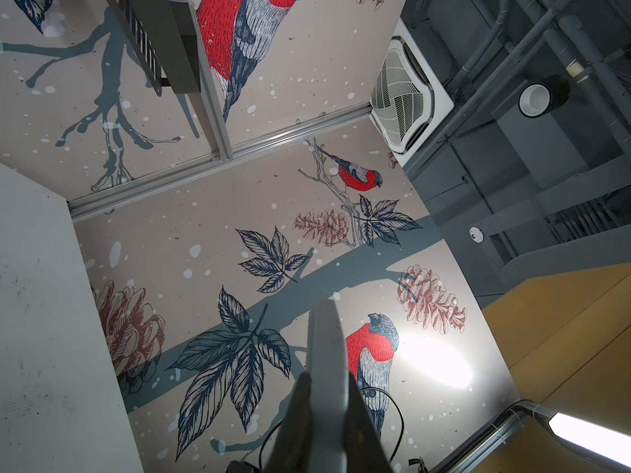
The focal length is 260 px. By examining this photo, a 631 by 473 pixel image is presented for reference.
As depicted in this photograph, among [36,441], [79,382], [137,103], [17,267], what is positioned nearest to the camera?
[36,441]

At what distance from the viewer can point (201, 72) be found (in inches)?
20.68

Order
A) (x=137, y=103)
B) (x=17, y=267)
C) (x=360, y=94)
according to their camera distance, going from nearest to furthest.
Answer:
(x=17, y=267) → (x=137, y=103) → (x=360, y=94)

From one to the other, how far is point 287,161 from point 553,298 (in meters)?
1.508

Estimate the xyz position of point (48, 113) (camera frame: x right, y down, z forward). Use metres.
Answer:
(-0.500, -0.216, 0.513)

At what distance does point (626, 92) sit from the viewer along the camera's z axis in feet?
3.891

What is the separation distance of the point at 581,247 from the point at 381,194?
1.441 meters

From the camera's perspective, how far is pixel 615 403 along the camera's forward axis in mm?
835

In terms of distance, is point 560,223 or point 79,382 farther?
point 560,223

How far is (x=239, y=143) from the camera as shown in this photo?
830 mm

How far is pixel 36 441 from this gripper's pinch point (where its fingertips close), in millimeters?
545

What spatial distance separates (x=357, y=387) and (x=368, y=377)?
72.9 cm

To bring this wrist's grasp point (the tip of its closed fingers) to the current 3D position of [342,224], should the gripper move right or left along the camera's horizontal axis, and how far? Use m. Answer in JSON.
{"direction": "right", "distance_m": 0.083}

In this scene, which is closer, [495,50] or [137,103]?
[137,103]

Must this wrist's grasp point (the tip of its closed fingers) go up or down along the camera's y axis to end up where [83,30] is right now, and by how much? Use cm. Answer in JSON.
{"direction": "up", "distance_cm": 35.4}

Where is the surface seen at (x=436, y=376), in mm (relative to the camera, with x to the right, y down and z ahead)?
(346, 372, 756)

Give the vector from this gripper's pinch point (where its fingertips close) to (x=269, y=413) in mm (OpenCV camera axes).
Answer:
(-116, 366, 587)

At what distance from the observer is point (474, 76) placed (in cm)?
191.7

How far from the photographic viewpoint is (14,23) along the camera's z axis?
0.387 meters

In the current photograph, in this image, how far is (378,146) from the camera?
91.5 cm

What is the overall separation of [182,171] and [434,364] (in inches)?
35.47

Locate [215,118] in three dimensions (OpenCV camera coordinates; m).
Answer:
(-0.241, -0.269, 0.650)

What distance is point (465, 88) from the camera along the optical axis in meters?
2.025

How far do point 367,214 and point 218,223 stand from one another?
1.480ft

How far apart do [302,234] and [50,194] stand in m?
0.604

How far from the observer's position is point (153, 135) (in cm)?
66.4

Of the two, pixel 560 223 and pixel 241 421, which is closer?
pixel 241 421
